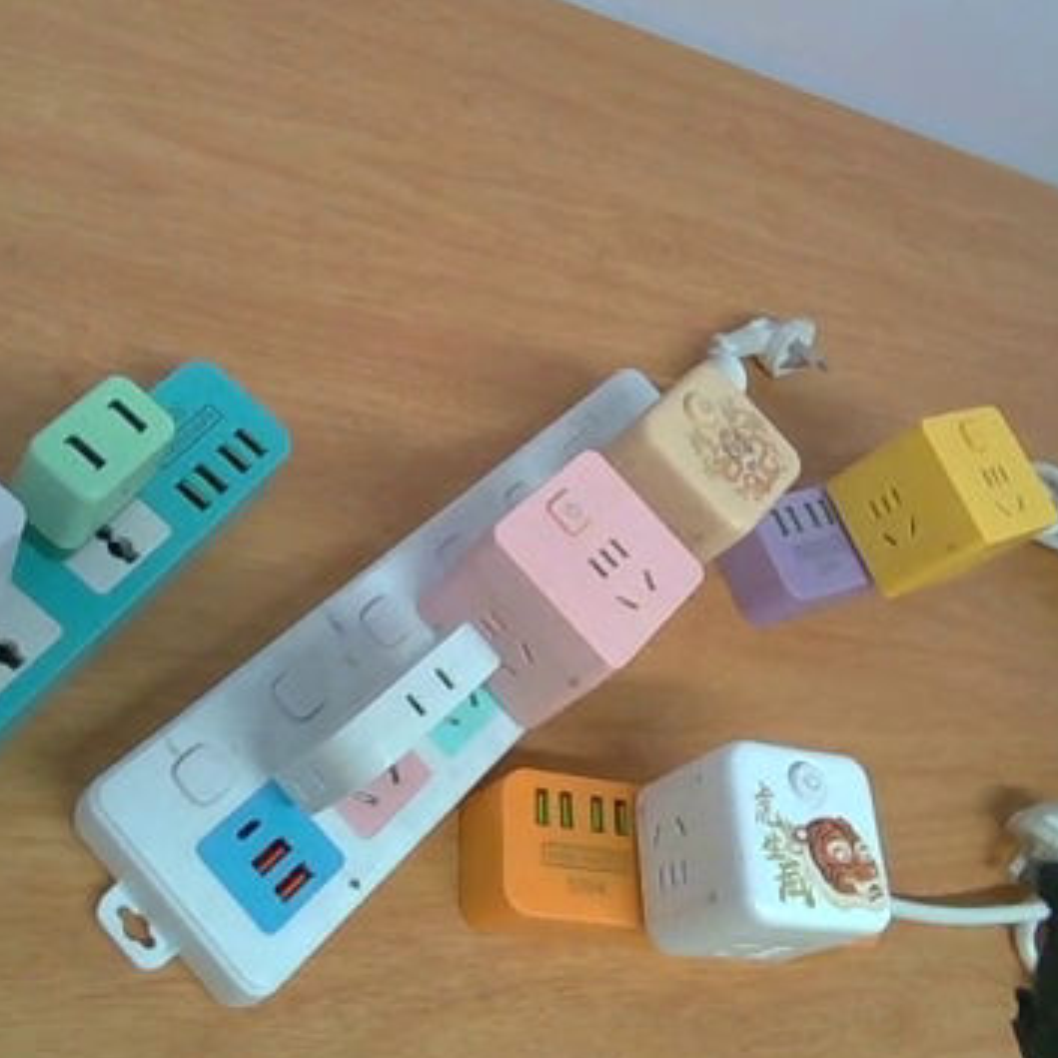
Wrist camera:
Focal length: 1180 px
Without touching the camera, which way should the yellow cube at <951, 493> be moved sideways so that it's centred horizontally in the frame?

Left.

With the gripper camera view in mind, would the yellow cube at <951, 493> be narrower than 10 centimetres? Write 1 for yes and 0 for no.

1

